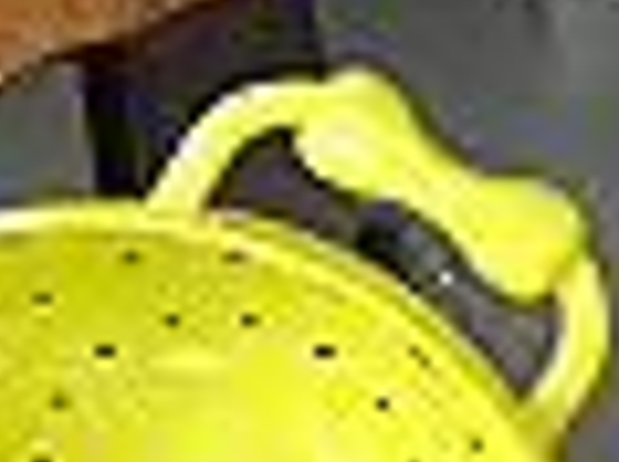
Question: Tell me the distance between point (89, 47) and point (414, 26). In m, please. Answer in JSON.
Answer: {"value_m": 0.265}

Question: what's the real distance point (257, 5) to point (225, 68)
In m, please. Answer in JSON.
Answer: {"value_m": 0.045}

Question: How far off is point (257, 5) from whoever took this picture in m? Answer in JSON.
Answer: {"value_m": 0.607}

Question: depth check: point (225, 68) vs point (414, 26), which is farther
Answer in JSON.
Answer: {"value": "point (225, 68)"}

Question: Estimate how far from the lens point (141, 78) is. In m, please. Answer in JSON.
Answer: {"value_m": 0.672}

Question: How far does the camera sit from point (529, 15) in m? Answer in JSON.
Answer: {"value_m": 0.470}

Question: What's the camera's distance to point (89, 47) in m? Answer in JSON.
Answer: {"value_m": 0.678}

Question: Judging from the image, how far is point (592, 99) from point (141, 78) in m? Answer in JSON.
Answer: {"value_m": 0.337}

